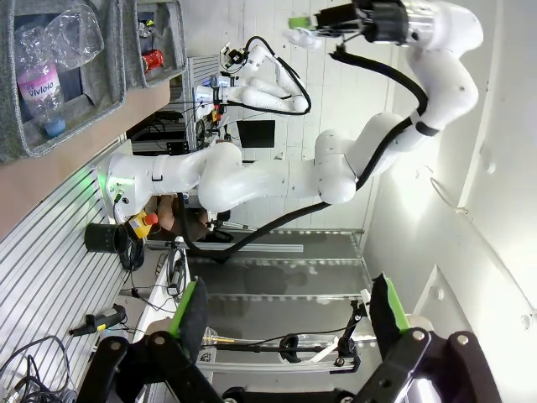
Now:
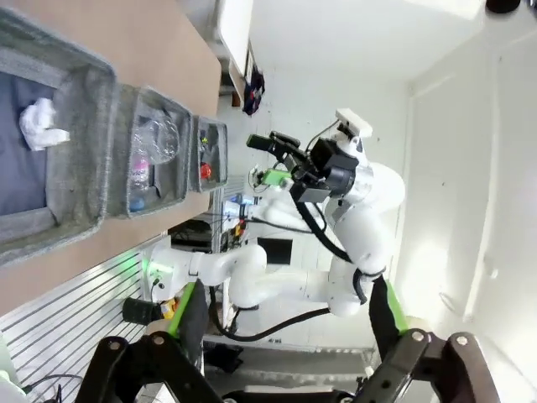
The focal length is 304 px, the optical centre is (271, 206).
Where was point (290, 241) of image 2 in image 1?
[273, 122]
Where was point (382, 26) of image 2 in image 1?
out of view
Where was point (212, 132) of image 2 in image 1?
[163, 12]
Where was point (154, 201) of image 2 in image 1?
[87, 112]
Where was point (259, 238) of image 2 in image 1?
[239, 122]
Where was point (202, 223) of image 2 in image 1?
[174, 113]
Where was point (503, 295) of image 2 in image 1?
[500, 192]
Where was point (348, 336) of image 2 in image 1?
[337, 217]
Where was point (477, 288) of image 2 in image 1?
[471, 180]
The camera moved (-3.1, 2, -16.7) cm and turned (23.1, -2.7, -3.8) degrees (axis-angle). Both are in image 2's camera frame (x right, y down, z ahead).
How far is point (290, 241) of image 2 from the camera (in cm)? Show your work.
Match in image 1: (273, 122)
Lens distortion: small
With the camera's turn undone = (273, 122) rotated by (-23.1, 2.7, 3.8) degrees = (289, 248)
Disparity in y = 248 - 241 = 7 px, too small to triangulate
Estimated depth ≈ 300.4 cm
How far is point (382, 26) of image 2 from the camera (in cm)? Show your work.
Match in image 1: out of view, so can't triangulate
Estimated depth ≈ 227.9 cm
